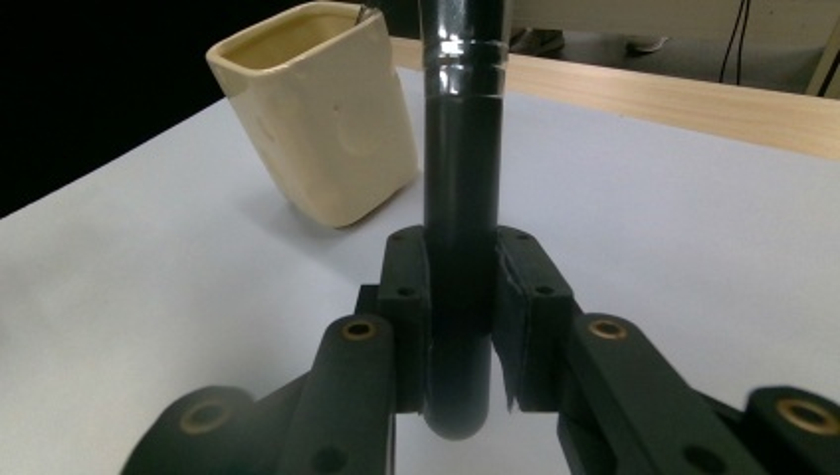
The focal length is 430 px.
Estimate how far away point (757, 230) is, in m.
0.209
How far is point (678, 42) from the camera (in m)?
1.603
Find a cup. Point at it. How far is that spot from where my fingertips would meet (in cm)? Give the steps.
Where the fingertips would meet: pixel (453, 262), depth ≈ 11.2 cm
Cup: pixel (304, 74), depth ≈ 20.3 cm
Ahead = object depth − fingertip depth = 20.3 − 11.2 = 9.1 cm
Right of the fingertips ≈ -6.3 cm
Down from the fingertips ≈ -8.3 cm
Total distance = √(ahead² + right² + down²) = √(9.1² + (-6.3)² + (-8.3)²) = 13.8 cm
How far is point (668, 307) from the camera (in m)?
0.190
